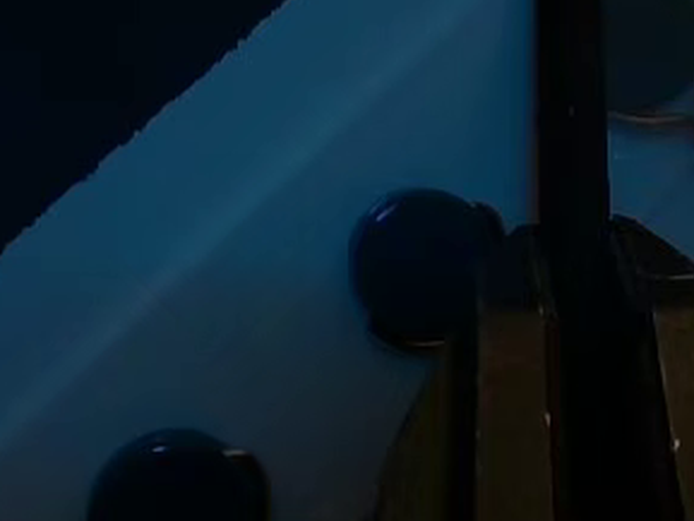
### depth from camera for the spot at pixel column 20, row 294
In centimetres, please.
The spot at pixel column 20, row 294 sits about 12.1 centimetres away.

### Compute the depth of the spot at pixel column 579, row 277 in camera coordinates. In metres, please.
Roughly 0.112 metres from the viewpoint.

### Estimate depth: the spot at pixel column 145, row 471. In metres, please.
Close to 0.118 metres.

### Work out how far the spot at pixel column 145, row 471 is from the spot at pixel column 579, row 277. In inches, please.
approx 2.2 inches

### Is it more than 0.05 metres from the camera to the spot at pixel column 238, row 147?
Yes

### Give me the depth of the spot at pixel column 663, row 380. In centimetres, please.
About 7.7 centimetres.

